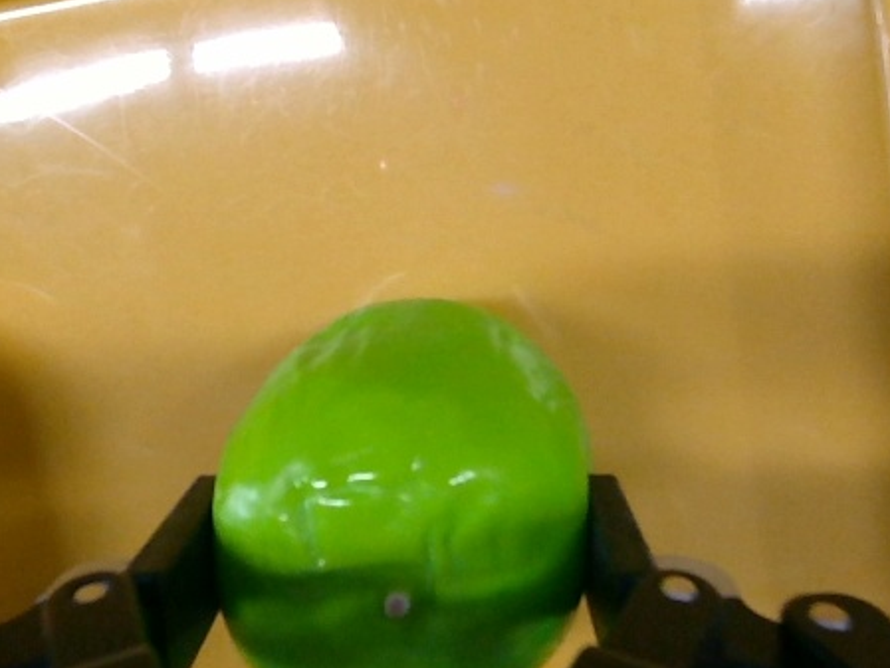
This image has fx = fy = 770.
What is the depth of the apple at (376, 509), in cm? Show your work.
Actual size ≈ 6.4 cm
Edge pixels: (213, 509), (587, 509)
Size in the image = 587 − 213 = 374 px
Distance = focal length × actual size ÷ size in the image = 770 × 6.4 ÷ 374 = 13.2 cm
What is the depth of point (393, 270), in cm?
18.6
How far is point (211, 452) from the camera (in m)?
0.194
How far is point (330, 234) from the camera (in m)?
0.186
